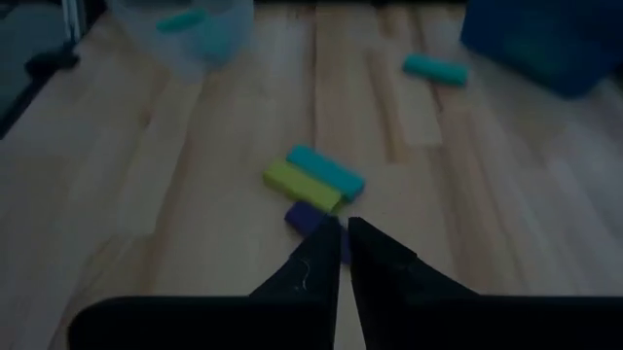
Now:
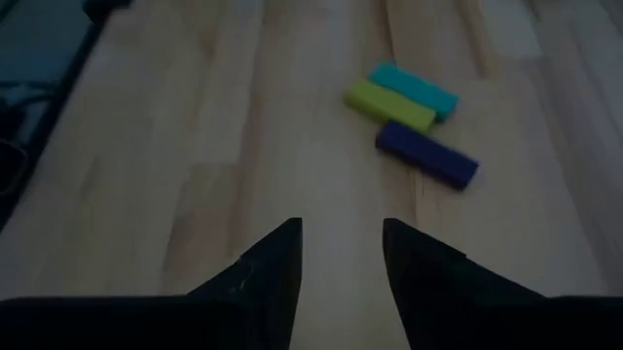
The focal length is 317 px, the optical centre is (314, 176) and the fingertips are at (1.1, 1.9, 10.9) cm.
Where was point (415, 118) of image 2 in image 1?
[322, 199]
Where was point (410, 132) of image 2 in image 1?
[316, 212]
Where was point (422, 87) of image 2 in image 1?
[333, 169]
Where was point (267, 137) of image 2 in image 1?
[185, 210]
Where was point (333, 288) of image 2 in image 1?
out of view
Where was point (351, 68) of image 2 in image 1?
[274, 148]
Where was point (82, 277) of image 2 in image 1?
out of view
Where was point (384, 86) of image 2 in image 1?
[299, 167]
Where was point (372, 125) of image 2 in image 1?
[285, 203]
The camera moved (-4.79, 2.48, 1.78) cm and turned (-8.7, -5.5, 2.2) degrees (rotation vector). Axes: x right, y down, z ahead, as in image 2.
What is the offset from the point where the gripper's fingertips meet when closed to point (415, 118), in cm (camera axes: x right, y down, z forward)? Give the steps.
In image 1: (322, 199)
Lens distortion: small
With the camera's turn undone = (322, 199) rotated by (8.7, 5.5, -2.2) degrees = (353, 150)
Disparity in x = 353 - 415 = -62 px
Pixels from centre = 353 - 314 = 39 px
Depth = (focal length · move right - pixels from centre · move ahead) / disparity = (317 · (-4.79) - 39 · 1.78) / (-62) = (-1518.43 - 69.42) / (-62) = -1587.85 / (-62) = 25.6 cm
Right of the camera = (x - centre x) · depth / focal length = (415 - 314) · 25.6 / 317 = 8.2 cm
Down from the camera = (y - centre y) · depth / focal length = (118 - 176) · 25.6 / 317 = -4.7 cm
From the fingertips = (right, down, depth) - fingertips = (8.2, -4.7, 25.6) - (1.1, 1.9, 10.9) = (7.1, -6.6, 14.7) cm
Would the fingertips close on that exact spot? no
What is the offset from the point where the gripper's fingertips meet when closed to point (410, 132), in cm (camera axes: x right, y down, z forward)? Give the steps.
In image 1: (316, 212)
Lens distortion: small
With the camera's turn undone = (316, 212) rotated by (8.7, 5.5, -2.2) degrees = (347, 163)
Disparity in x = 347 - 410 = -63 px
Pixels from centre = 347 - 314 = 33 px
Depth = (focal length · move right - pixels from centre · move ahead) / disparity = (317 · (-4.79) - 33 · 1.78) / (-63) = (-1518.43 - 58.74) / (-63) = -1577.17 / (-63) = 25.0 cm
Right of the camera = (x - centre x) · depth / focal length = (410 - 314) · 25.0 / 317 = 7.6 cm
Down from the camera = (y - centre y) · depth / focal length = (132 - 176) · 25.0 / 317 = -3.5 cm
From the fingertips = (right, down, depth) - fingertips = (7.6, -3.5, 25.0) - (1.1, 1.9, 10.9) = (6.5, -5.4, 14.1) cm
Would the fingertips close on that exact spot? no
